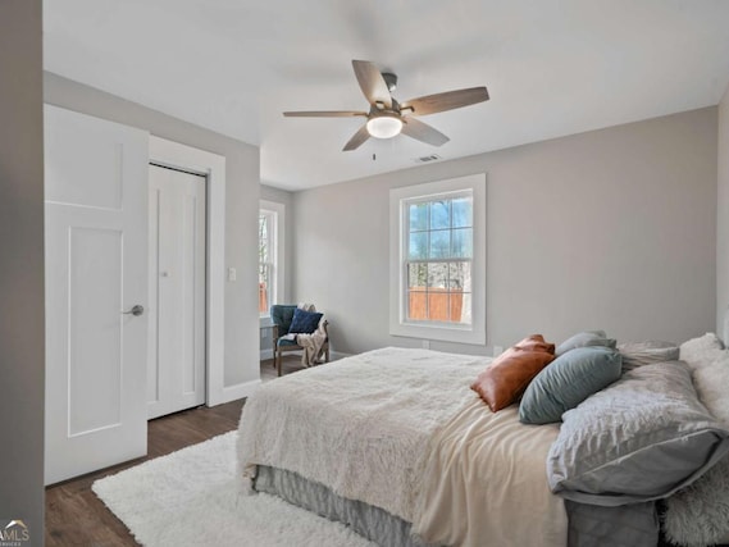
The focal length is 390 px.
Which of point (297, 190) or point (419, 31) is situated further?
point (297, 190)

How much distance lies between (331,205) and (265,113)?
238 cm

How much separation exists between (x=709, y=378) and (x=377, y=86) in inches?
79.7

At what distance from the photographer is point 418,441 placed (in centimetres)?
154

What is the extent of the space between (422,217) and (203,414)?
3.09 m

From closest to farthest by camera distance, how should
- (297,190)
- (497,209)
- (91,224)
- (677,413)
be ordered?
(677,413) → (91,224) → (497,209) → (297,190)

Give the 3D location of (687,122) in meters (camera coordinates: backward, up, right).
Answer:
(-3.11, 1.18, 2.52)

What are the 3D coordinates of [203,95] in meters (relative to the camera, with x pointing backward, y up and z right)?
(-2.81, 1.28, -1.16)

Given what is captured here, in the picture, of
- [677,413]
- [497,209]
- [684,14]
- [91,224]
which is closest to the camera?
[677,413]

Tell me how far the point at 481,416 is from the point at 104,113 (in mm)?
3077

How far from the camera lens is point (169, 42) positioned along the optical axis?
7.10ft

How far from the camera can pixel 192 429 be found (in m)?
3.01

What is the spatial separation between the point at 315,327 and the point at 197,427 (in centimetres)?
216

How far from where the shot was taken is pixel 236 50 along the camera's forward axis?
2.24 m

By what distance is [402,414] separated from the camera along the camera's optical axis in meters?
1.73

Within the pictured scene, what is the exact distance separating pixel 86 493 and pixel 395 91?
10.1 feet

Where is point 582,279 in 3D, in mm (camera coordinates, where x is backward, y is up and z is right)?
(-3583, -58, 1962)

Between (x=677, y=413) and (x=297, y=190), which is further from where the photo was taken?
(x=297, y=190)

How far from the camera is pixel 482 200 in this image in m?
4.14

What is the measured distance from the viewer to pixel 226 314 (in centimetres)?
363

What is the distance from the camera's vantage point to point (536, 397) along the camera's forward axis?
1583 mm

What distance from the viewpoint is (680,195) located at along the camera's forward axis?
10.4 feet

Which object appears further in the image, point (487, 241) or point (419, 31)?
point (487, 241)
